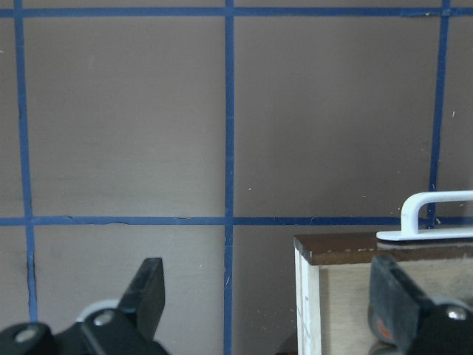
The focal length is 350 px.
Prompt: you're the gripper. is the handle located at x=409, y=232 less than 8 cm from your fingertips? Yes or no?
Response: No

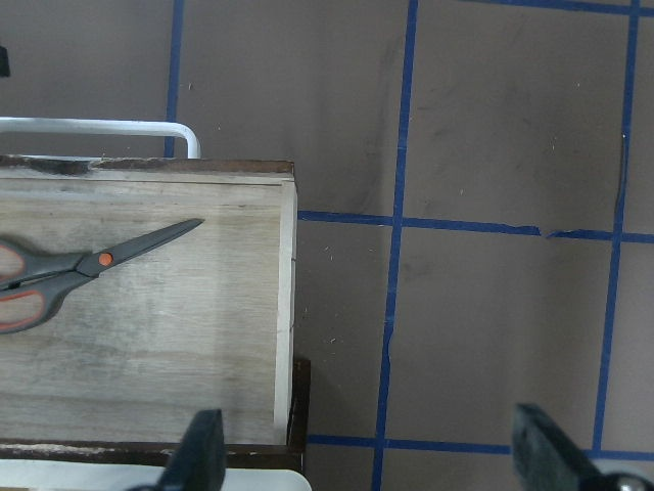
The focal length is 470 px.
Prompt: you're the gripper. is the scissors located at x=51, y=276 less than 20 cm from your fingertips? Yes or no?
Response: No

